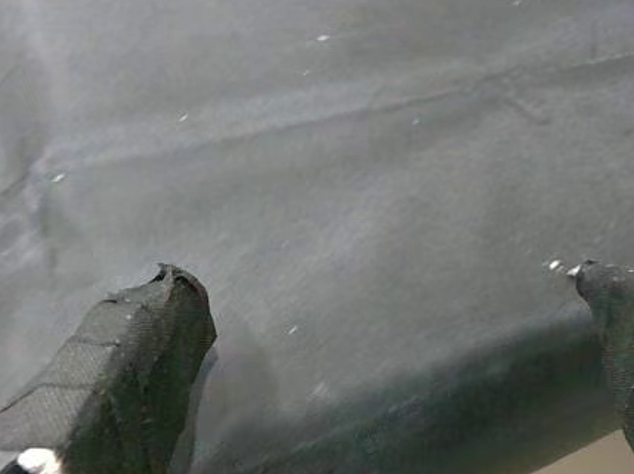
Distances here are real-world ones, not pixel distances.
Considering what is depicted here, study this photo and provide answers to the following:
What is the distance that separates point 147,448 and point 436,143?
0.115 metres

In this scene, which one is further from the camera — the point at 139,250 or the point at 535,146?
the point at 535,146

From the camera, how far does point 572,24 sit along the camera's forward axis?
201 mm

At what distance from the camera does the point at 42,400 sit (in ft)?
0.224

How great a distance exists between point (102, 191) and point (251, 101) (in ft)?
0.155

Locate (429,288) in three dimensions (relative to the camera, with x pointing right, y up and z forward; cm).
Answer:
(2.6, -1.2, 13.9)

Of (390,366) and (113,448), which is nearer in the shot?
(113,448)

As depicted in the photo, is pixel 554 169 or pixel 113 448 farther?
pixel 554 169

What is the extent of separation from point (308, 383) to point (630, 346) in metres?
0.062

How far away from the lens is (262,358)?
12.5 cm

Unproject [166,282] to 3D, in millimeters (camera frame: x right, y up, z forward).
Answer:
(-23, -7, 94)

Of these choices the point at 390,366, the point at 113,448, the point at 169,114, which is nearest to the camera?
the point at 113,448

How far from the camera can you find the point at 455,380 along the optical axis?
0.427 feet

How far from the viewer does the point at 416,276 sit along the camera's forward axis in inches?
5.51

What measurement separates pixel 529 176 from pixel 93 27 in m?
0.132

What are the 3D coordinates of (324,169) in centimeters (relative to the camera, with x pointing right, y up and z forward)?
(0.2, 1.7, 15.6)

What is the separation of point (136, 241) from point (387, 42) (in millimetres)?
101

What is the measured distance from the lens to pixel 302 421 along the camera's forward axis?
12.1 cm

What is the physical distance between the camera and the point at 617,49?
0.196m

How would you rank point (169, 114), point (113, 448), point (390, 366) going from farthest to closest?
point (169, 114) → point (390, 366) → point (113, 448)

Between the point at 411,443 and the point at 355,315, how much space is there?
0.099ft

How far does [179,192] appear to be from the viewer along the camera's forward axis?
149 mm

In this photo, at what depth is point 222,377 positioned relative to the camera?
0.122m
